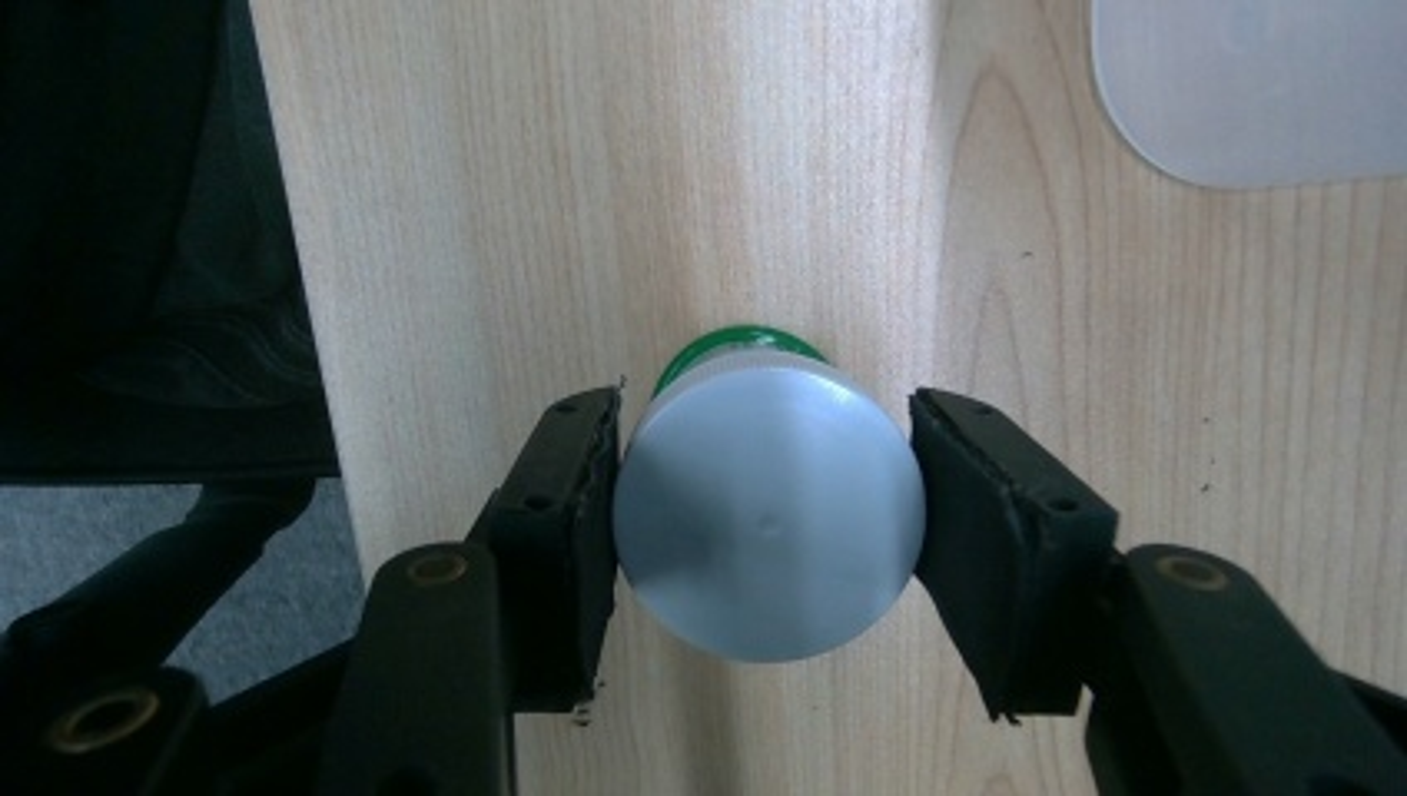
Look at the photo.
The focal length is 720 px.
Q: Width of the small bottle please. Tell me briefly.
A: About 3.8 centimetres.
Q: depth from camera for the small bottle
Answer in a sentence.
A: Its depth is about 8.7 centimetres.
